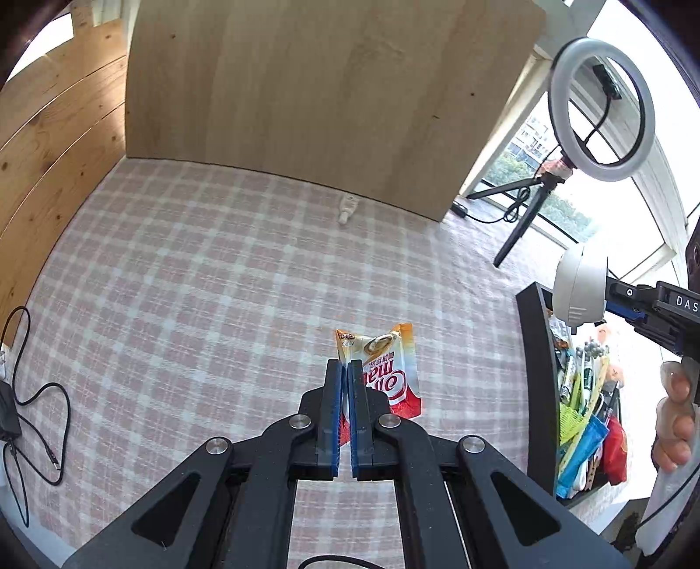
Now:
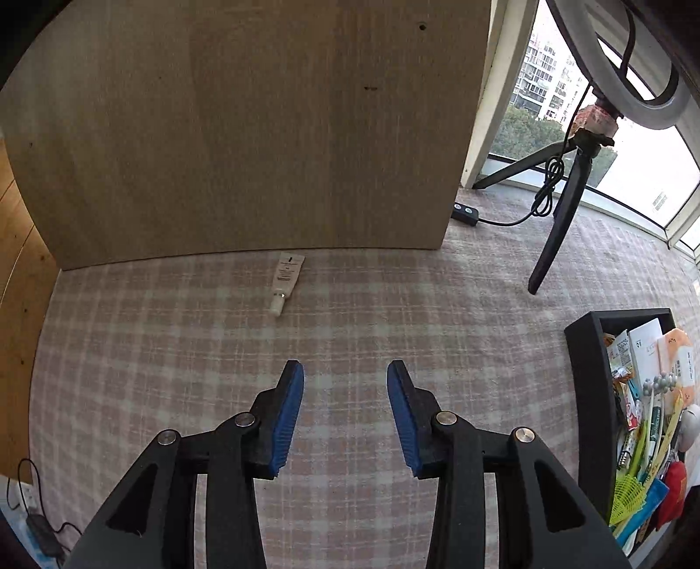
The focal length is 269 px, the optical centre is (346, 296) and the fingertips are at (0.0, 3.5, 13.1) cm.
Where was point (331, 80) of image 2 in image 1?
[418, 105]
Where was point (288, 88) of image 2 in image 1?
[395, 101]
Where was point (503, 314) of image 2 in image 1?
[476, 269]
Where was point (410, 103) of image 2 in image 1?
[451, 132]
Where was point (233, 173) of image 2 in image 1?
[340, 132]
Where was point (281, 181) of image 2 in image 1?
[366, 149]
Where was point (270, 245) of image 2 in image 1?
[339, 186]
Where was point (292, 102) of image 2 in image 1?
[394, 109]
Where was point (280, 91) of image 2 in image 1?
[390, 100]
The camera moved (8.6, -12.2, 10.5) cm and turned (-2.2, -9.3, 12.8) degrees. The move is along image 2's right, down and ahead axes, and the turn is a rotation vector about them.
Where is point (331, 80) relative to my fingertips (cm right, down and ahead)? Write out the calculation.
Match in image 1: (418, 105)
Lens distortion: too large to triangulate
Depth ≈ 13.9 cm
Right of the camera ≈ -1.0 cm
Down from the camera ≈ -14.7 cm
From the fingertips = (right, down, depth) - fingertips = (-1.0, -14.7, 13.9) - (0.0, 3.5, 13.1) = (-1.0, -18.2, 0.8) cm
Is that point where the fingertips would close? no
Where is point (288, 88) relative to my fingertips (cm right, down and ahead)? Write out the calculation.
Match in image 1: (395, 101)
Lens distortion: too large to triangulate
Depth ≈ 14.1 cm
Right of the camera ≈ -4.0 cm
Down from the camera ≈ -14.3 cm
From the fingertips = (right, down, depth) - fingertips = (-4.0, -14.3, 14.1) - (0.0, 3.5, 13.1) = (-4.0, -17.8, 1.0) cm
Is that point where the fingertips would close? no
